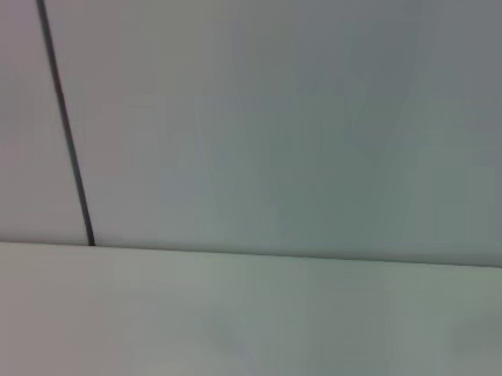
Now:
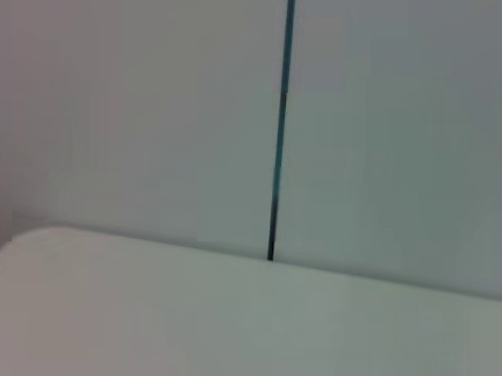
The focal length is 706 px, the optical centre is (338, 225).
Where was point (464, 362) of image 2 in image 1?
[277, 323]
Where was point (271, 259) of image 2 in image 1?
[92, 244]
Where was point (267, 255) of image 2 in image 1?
[89, 242]
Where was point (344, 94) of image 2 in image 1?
[121, 91]
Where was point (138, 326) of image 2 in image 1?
out of view
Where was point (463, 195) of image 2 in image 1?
[260, 170]
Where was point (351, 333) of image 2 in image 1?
[170, 310]
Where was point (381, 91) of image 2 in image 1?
[157, 85]
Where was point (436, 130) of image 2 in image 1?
[220, 117]
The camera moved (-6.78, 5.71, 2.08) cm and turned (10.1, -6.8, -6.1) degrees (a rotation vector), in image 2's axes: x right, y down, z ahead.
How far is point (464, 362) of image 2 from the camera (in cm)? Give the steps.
Match in image 1: (277, 323)
Lens distortion: small
With the camera's turn undone = (277, 323) rotated by (-10.1, 6.8, 6.1) degrees = (343, 451)
Parallax in x = 343 - 464 = -121 px
Pixels from centre = 343 - 338 = 5 px
Depth = (focal length * move right - pixels from centre * move ahead) / parallax = (706 * (-6.78) - 5 * 2.08) / (-121) = (-4786.68 - 10.4) / (-121) = -4797.08 / (-121) = 39.6 cm
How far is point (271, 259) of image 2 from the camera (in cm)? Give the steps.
Match in image 1: (92, 244)
Lens distortion: small
With the camera's turn undone = (92, 244) rotated by (-10.1, 6.8, 6.1) degrees = (172, 346)
Parallax in x = 172 - 271 = -99 px
Pixels from centre = 172 - 338 = -166 px
Depth = (focal length * move right - pixels from centre * move ahead) / parallax = (706 * (-6.78) - (-166) * 2.08) / (-99) = (-4786.68 - (-345.28)) / (-99) = -4441.4 / (-99) = 44.9 cm
